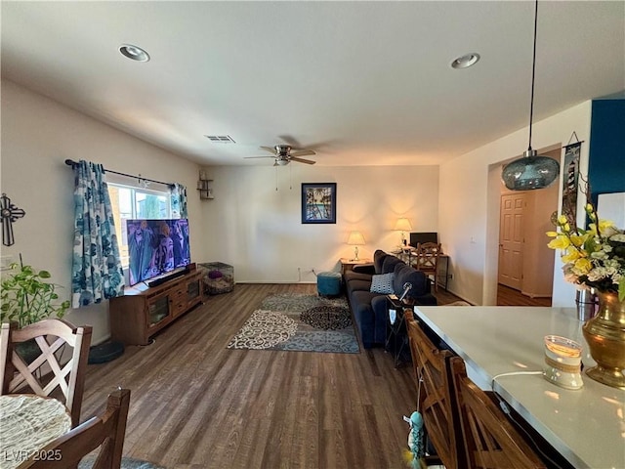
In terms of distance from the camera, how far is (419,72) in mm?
2039

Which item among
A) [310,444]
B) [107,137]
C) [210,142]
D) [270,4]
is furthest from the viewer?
[210,142]

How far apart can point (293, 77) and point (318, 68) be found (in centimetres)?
24

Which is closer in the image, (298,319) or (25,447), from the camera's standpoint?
(25,447)

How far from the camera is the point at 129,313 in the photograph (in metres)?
3.15

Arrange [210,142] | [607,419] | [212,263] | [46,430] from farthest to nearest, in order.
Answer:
[212,263], [210,142], [46,430], [607,419]

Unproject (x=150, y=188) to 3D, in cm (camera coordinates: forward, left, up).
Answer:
(412, 254, 73)

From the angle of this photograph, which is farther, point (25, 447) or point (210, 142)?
point (210, 142)

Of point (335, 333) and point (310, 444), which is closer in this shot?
point (310, 444)

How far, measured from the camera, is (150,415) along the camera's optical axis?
201cm

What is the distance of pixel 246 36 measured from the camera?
1.63 metres

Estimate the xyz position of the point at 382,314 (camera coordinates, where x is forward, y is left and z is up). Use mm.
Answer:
(2984, -793, -904)

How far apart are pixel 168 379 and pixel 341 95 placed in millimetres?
3099

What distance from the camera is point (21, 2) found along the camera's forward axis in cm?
139

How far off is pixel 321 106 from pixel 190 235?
4031 millimetres

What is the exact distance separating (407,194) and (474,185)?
1516 millimetres

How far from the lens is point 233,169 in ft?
19.1

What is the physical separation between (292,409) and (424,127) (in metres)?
3.38

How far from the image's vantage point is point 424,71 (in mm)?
2027

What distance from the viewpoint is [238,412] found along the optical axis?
2.04m

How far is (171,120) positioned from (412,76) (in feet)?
8.61

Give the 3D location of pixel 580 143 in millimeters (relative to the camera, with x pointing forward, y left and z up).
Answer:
(2584, -2637, 898)

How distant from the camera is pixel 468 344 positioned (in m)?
1.38
